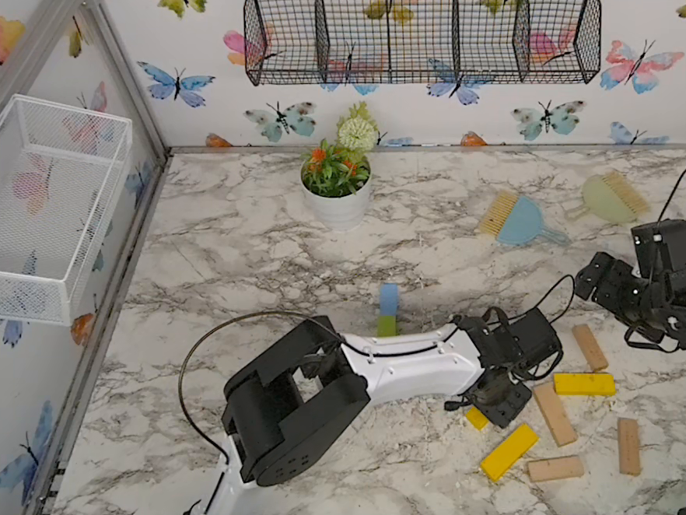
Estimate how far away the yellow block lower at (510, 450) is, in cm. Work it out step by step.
Physical size ≈ 9.1 cm
Edge pixels: (488, 472), (532, 427)
Size in pixels = sqrt((532 - 488)^2 + (472 - 427)^2) = 63 px
Focal length ≈ 590 px
Distance = focal length * physical size / size in pixels = 590 * 9.1 / 63 = 85.2 cm
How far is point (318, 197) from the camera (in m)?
1.009
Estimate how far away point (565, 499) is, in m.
0.812
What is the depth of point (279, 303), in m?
1.006
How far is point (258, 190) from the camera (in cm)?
116.9
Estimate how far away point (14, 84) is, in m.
0.766
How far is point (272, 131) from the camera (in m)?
1.244
